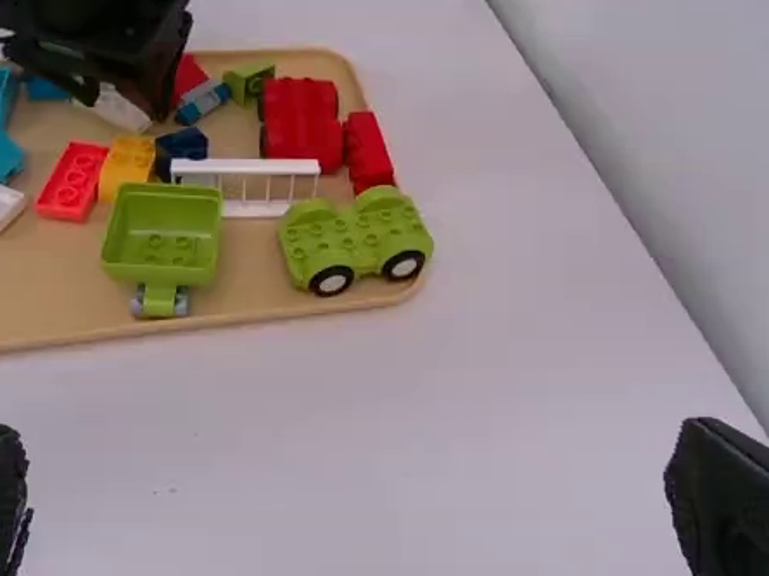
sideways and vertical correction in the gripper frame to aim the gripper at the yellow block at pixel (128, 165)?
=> It's 0.150 m left and 0.098 m down in the gripper's frame.
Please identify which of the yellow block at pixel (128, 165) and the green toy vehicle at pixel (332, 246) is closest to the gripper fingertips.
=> The green toy vehicle is closer.
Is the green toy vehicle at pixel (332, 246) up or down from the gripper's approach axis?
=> Shift down.
